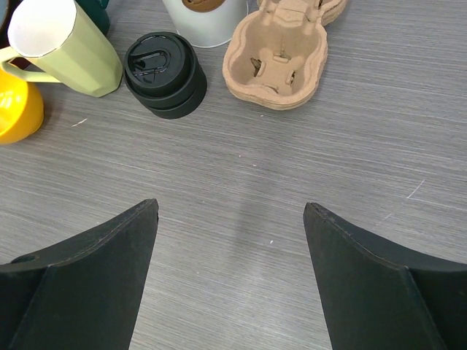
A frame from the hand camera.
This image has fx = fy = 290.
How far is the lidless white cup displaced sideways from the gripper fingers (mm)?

left 32

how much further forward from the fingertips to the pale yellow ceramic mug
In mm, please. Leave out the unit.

223

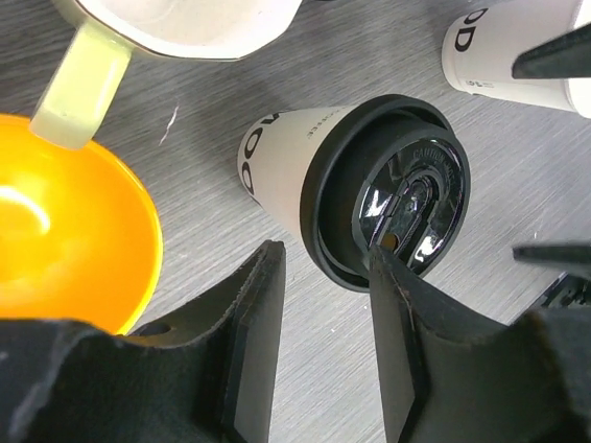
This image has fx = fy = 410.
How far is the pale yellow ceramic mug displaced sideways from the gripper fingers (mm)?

left 72

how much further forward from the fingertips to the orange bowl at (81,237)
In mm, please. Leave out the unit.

28

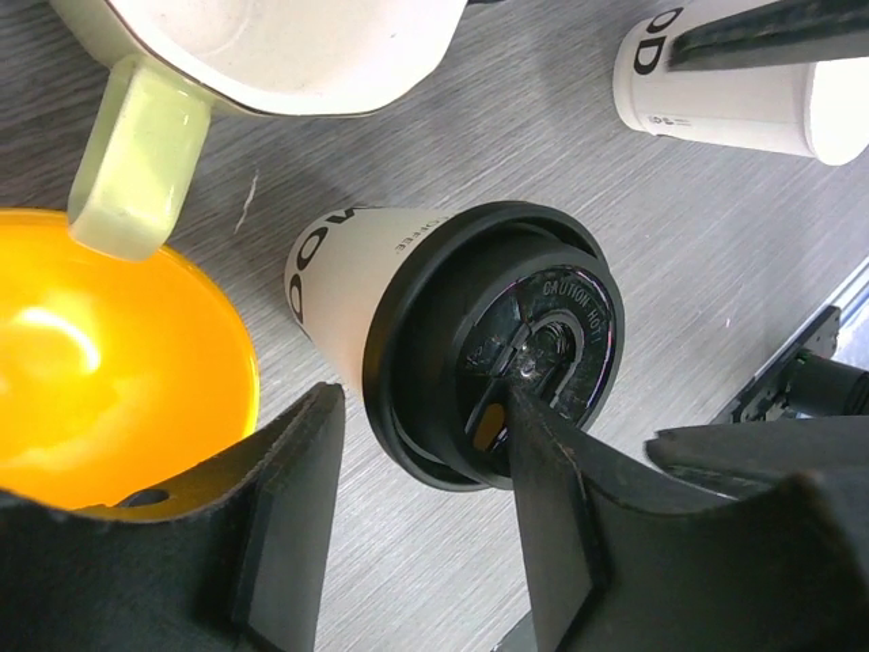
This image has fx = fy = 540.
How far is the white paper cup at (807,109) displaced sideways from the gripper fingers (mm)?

right 163

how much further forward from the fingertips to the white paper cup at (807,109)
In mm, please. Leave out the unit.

133

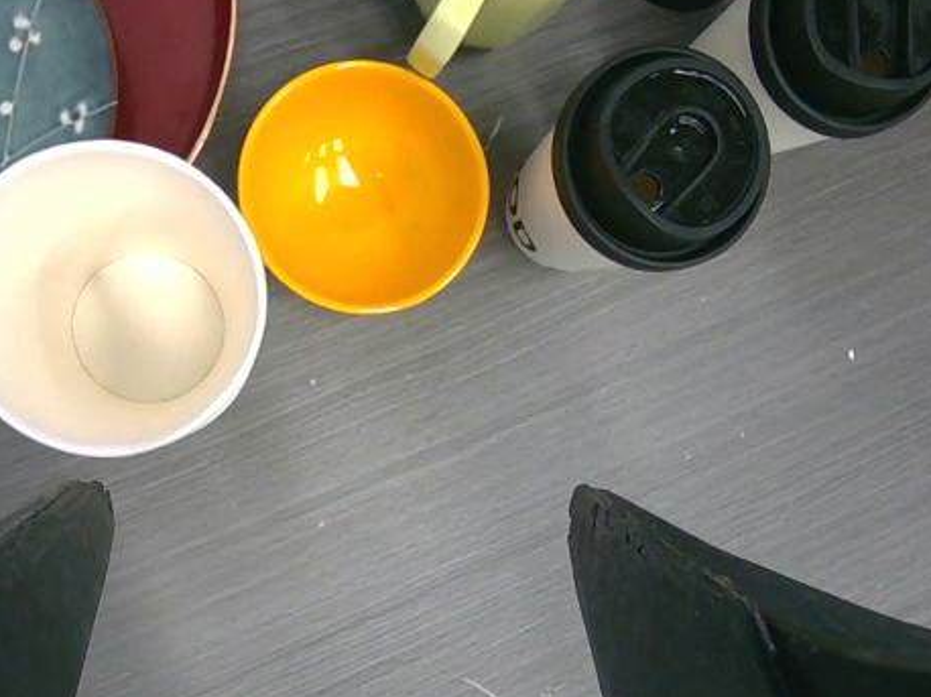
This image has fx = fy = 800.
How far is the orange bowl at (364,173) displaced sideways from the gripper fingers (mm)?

right 10

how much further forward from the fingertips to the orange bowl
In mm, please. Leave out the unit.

252

